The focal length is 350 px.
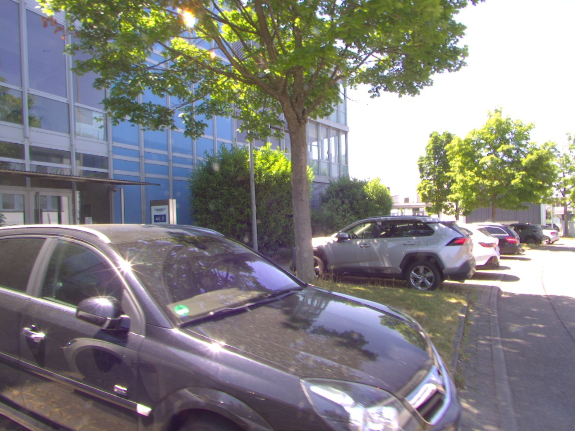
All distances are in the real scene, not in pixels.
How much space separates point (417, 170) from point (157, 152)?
21813 mm

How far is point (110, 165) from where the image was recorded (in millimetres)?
11755

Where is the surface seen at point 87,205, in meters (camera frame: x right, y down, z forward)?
(-8.37, -0.40, 14.97)

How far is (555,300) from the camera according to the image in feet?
23.4

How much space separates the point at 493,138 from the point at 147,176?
20.5m

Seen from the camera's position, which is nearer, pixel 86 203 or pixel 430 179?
pixel 86 203

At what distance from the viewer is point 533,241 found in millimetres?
23805

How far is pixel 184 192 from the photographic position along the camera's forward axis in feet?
47.2

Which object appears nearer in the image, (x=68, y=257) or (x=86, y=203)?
(x=68, y=257)

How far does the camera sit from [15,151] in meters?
10.6

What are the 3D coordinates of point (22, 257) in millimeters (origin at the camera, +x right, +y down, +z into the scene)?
(-1839, 280, 2481)

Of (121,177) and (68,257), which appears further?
(121,177)

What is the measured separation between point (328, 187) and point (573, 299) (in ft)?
44.2

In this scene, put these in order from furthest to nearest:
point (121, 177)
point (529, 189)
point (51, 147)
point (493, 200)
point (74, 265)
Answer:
1. point (493, 200)
2. point (529, 189)
3. point (121, 177)
4. point (51, 147)
5. point (74, 265)

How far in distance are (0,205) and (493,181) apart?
24392mm

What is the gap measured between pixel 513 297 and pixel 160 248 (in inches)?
298

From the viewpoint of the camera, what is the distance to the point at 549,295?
25.1 feet

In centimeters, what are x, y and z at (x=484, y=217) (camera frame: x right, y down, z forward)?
(2515, 29, 4455)

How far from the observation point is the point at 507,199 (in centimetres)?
2157

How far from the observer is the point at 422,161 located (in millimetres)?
28177

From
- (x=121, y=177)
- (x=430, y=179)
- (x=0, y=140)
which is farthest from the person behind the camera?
(x=430, y=179)

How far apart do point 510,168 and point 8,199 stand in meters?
25.1

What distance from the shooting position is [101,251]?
223 cm
